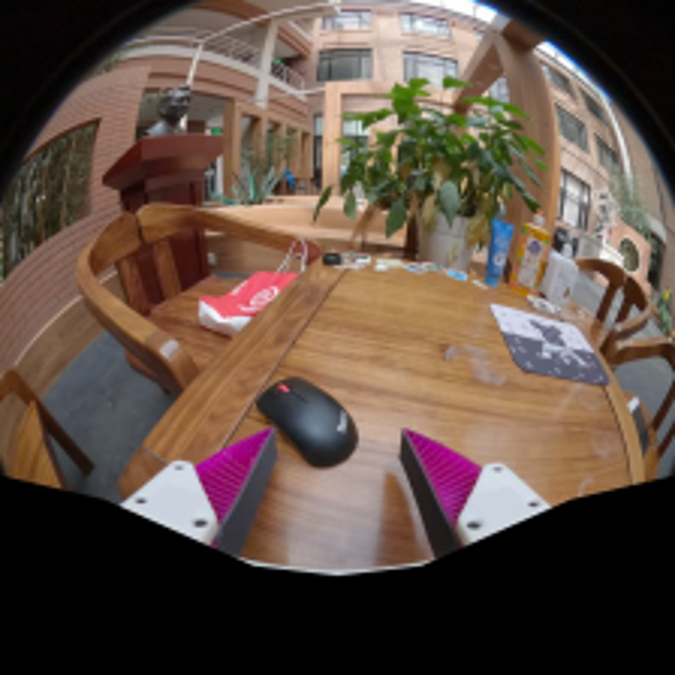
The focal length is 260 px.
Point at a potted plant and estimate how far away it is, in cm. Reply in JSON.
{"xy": [444, 173], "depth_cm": 77.3}
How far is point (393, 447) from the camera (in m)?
0.21
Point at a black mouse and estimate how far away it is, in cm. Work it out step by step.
Location: (311, 417)
Edge pixels: (290, 439), (332, 399)
Size in pixels = √((332 - 290)² + (439 - 399)²) = 58 px
True size ≈ 4.9 cm
Distance = focal length × true size / size in pixels = 260 × 4.9 / 58 = 22.0 cm
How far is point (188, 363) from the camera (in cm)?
35.5
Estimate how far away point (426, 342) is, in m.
0.35
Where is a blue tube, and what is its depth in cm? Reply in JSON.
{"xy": [501, 233], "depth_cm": 48.6}
